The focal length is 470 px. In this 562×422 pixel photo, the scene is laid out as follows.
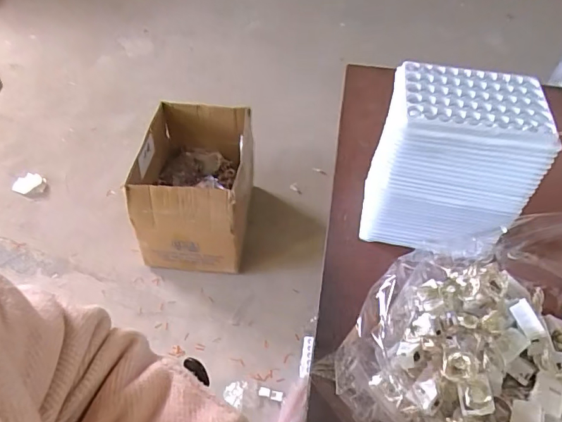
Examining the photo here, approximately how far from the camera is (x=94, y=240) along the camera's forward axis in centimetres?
139.7

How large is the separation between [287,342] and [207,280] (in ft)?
0.918

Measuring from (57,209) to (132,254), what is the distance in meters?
0.337

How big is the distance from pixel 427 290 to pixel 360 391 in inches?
3.65

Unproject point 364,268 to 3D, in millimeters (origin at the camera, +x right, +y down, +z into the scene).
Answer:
(86, 59, 481)

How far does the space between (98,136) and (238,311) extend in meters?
0.882

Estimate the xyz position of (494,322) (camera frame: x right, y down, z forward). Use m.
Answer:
(0.147, 0.076, 0.322)

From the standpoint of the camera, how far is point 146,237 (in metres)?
1.237

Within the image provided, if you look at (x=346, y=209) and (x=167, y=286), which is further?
(x=167, y=286)

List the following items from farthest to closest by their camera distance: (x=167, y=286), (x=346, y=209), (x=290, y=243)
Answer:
1. (x=290, y=243)
2. (x=167, y=286)
3. (x=346, y=209)

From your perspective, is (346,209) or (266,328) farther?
(266,328)

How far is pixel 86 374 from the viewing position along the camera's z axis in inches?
12.33

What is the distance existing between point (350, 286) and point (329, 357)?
8.9cm

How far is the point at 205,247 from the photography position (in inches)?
47.99

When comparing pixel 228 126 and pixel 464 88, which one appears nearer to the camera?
pixel 464 88

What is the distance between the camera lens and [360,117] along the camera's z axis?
0.642 m

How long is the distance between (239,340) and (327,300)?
2.594 ft

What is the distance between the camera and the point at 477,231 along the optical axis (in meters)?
0.460

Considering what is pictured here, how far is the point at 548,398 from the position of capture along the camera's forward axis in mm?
319

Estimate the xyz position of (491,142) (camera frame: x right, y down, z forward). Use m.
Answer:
(0.172, -0.056, 0.383)

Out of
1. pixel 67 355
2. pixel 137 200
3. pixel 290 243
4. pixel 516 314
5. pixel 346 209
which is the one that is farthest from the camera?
pixel 290 243

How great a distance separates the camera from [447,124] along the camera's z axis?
38.3cm

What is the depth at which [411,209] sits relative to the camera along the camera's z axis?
0.455m
